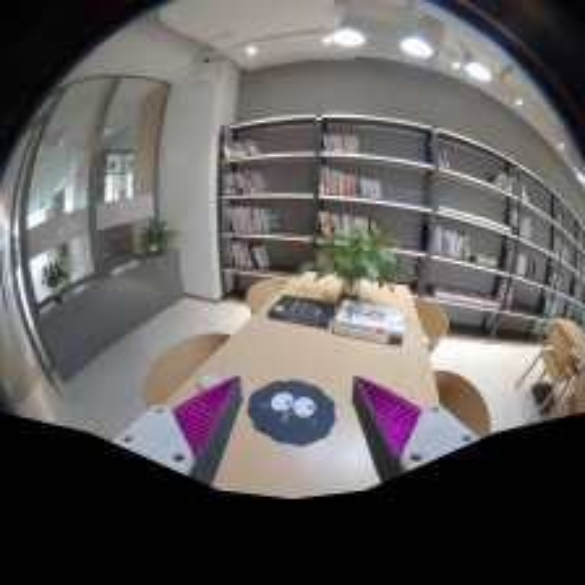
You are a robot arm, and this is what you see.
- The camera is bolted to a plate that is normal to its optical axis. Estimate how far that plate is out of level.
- 66 deg
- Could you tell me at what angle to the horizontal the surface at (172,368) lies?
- 66 deg
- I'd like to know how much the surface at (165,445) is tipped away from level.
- 23 deg
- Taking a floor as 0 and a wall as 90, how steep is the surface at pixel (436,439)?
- 26 deg
